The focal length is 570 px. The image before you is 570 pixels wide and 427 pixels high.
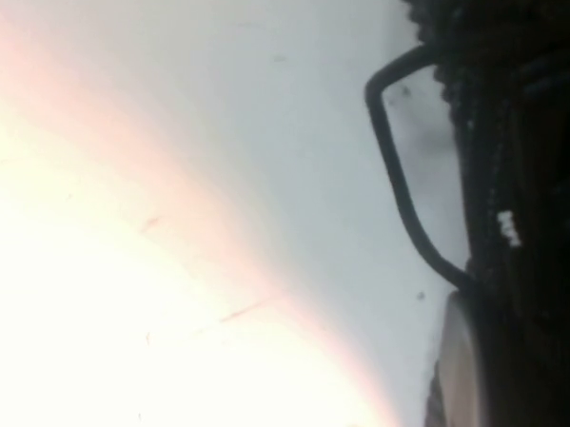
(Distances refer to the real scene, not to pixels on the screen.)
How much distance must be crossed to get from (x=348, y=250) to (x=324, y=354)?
0.031 metres

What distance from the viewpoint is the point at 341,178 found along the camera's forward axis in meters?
0.140

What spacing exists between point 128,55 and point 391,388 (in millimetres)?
110

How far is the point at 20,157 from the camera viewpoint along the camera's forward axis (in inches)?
5.44

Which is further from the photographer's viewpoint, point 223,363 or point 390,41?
point 223,363

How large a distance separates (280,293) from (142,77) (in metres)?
0.063

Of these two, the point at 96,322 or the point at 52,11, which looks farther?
the point at 96,322

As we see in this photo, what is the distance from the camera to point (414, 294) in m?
0.150

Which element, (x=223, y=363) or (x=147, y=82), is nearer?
(x=147, y=82)

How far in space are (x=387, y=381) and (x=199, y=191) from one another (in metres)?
0.074

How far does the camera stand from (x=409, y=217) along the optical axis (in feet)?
0.469

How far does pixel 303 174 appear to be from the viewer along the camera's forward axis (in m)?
0.139

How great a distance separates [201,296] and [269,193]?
0.034m

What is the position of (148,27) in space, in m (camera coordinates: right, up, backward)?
(-0.030, 0.041, -0.128)

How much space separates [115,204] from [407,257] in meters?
0.075

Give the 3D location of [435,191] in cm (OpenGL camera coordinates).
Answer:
(3.7, 0.5, -14.1)

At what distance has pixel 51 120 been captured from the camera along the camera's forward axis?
0.135m

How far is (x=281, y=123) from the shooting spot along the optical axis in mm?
135

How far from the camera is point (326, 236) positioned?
0.144 meters

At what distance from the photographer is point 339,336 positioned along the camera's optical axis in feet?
0.503

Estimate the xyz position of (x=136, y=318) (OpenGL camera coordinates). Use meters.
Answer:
(-0.040, -0.028, -0.152)
